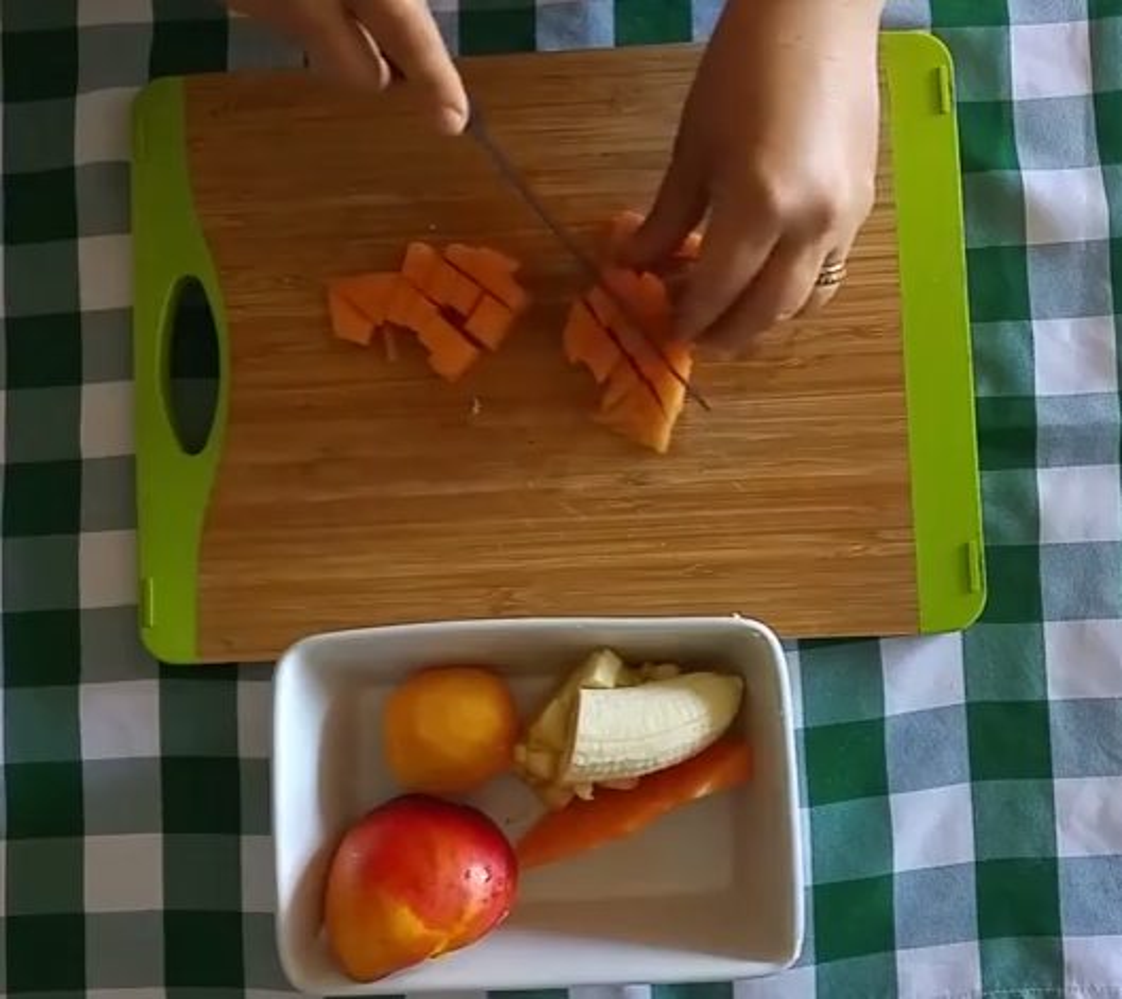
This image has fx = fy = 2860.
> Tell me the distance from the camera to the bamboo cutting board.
About 4.3 feet
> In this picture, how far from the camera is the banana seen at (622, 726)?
About 4.1 feet
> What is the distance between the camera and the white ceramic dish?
About 4.3 feet
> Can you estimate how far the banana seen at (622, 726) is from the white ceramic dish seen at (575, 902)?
About 0.3 feet
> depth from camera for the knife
About 4.3 feet
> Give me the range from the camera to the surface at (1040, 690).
About 4.4 feet
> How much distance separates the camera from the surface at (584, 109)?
About 4.4 feet
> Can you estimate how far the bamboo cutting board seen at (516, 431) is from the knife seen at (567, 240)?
About 0.3 feet
